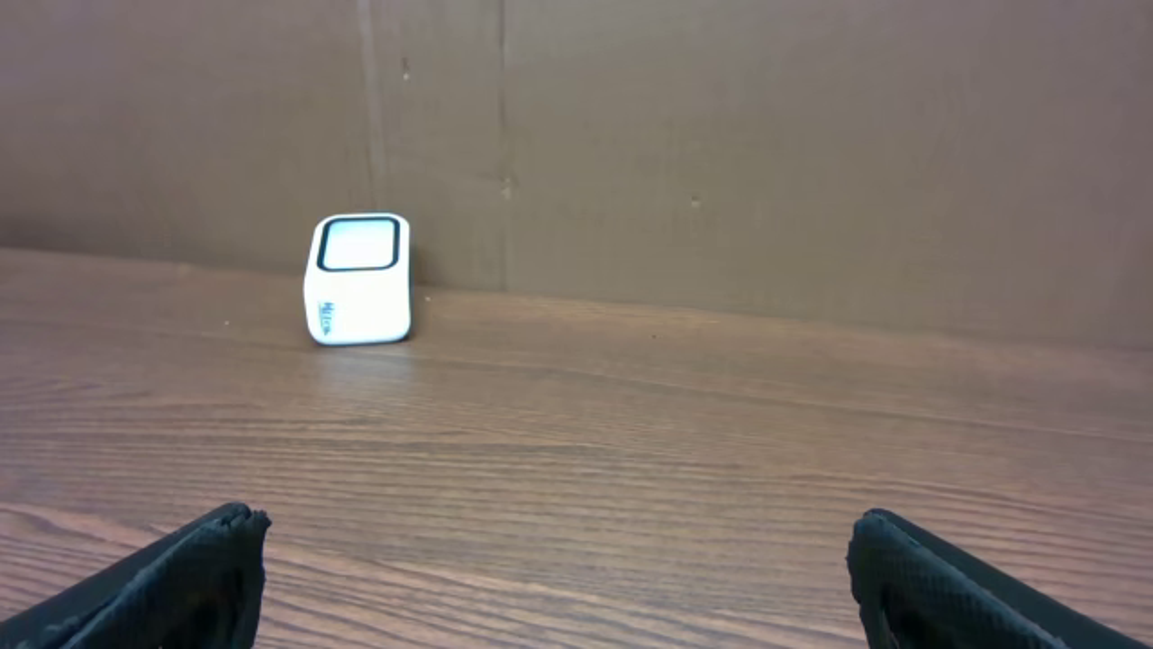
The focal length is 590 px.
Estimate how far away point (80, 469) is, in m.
0.370
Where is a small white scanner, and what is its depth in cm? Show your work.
Position in the image: (357, 309)
Opposite edges: (305, 279), (408, 279)
Apparent span = 408 - 305 = 103 px
Actual span: about 8.8 cm
Depth = focal length * actual span / apparent span = 590 * 8.8 / 103 = 50.4 cm
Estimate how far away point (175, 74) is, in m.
0.618
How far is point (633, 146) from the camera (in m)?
0.568
